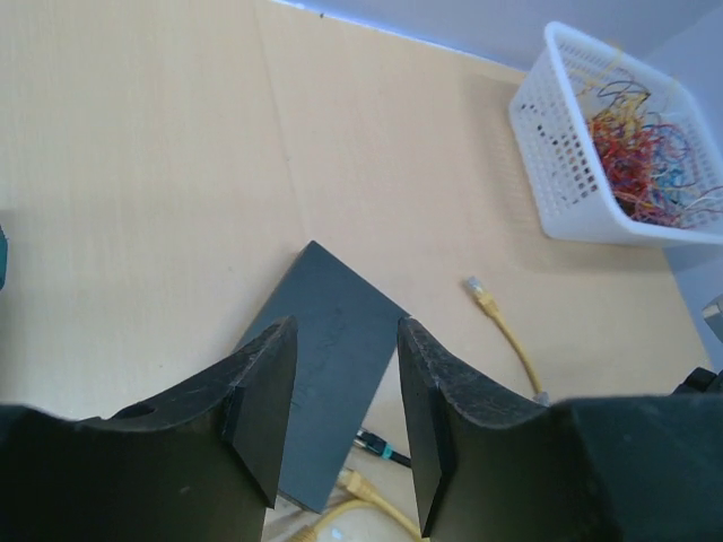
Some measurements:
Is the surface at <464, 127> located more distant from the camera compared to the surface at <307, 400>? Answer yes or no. yes
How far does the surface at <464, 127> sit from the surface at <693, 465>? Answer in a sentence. It's about 53.6 centimetres.
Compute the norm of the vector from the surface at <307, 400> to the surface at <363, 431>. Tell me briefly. Best guess: 5.1 centimetres.
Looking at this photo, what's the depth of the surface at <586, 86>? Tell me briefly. 58.6 centimetres, roughly.
